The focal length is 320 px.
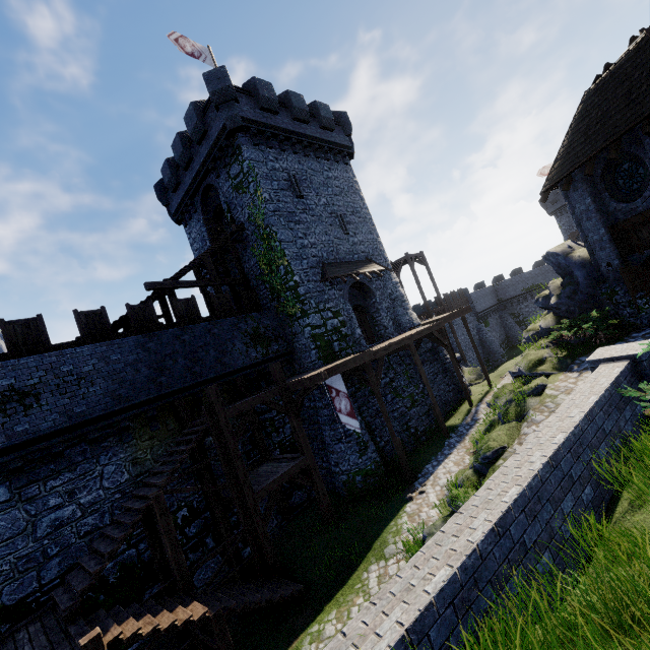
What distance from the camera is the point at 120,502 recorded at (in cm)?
1153

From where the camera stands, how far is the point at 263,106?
18922mm

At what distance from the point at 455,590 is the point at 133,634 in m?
7.73

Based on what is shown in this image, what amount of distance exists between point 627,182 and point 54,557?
2457 cm

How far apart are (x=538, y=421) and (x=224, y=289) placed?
63.0 ft

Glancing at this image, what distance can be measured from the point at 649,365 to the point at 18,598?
17090 millimetres

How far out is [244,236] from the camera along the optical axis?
19.7m

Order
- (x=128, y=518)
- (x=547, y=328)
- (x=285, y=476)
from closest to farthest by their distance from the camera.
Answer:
(x=128, y=518) → (x=285, y=476) → (x=547, y=328)

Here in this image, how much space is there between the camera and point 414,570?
10.9ft

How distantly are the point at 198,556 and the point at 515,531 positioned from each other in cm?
1326

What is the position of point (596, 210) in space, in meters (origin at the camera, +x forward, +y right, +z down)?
(14.39, 12.03, -5.06)

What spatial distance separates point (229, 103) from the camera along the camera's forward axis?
696 inches

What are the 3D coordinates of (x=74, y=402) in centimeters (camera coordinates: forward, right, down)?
(1110, -855, 265)

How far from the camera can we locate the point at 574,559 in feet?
13.6

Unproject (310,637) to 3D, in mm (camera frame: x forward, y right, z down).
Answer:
(8336, -378, 8010)

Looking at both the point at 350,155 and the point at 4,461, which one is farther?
the point at 350,155

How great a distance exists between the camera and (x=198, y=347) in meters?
14.8

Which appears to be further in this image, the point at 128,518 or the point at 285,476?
the point at 285,476

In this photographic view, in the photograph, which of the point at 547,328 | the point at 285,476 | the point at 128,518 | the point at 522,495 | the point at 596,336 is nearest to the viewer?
the point at 522,495

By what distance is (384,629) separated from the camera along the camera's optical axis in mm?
2809

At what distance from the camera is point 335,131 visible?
935 inches

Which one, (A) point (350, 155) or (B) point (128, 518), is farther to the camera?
(A) point (350, 155)

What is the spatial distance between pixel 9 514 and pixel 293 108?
23369 mm
